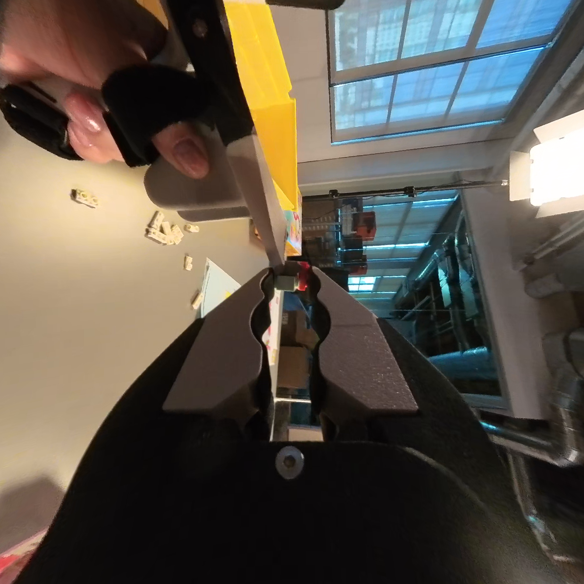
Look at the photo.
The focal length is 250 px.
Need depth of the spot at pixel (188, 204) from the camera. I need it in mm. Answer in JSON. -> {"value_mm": 119}
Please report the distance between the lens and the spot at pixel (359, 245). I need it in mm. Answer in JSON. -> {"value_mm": 4671}
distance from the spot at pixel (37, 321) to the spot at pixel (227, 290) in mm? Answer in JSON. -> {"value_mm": 262}
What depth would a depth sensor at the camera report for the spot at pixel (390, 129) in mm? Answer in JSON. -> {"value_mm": 3173}
